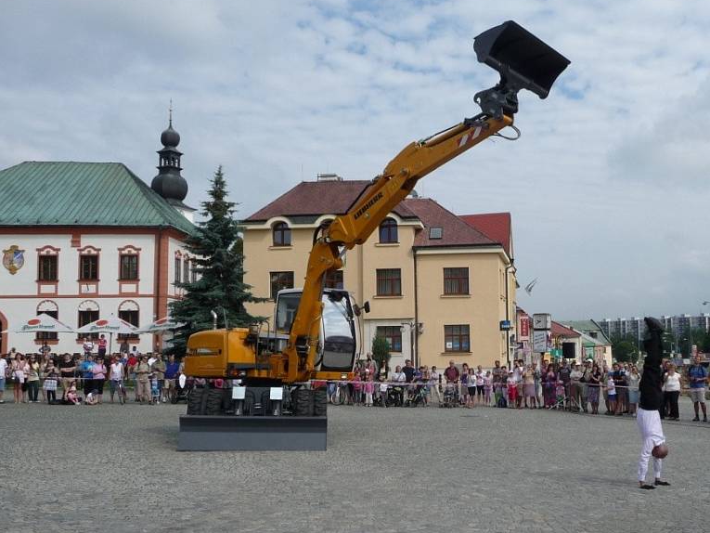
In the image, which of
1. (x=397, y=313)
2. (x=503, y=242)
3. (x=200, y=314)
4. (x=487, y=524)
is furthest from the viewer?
(x=503, y=242)

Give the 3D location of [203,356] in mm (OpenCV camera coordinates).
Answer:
(-2955, 1750, 17130)

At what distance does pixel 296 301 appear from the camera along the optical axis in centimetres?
1971

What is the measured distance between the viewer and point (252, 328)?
686 inches

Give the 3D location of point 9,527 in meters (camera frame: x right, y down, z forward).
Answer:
(-3.36, 2.54, 8.54)

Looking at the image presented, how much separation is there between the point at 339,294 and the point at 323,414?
281 centimetres

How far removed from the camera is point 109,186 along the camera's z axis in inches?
2166

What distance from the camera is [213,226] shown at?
38.1m

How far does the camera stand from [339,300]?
1786 cm

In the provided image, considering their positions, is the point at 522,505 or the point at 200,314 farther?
the point at 200,314

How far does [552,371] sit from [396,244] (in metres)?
19.0

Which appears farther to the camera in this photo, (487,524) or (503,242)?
(503,242)

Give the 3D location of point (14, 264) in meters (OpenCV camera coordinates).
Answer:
(-19.75, -0.13, 50.82)

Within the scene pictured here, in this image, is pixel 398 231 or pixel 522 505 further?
pixel 398 231

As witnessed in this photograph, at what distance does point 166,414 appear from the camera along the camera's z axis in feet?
80.6

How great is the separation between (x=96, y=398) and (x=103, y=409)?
10.6ft

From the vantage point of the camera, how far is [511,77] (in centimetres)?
1255

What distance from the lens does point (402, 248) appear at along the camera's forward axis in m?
47.1

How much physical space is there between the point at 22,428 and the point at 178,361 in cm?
1337

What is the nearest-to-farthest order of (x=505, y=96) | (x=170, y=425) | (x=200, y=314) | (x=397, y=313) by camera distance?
(x=505, y=96), (x=170, y=425), (x=200, y=314), (x=397, y=313)

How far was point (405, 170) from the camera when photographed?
14.7 metres

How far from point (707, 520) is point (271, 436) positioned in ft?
26.9

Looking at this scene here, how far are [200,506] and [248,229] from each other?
38340 mm
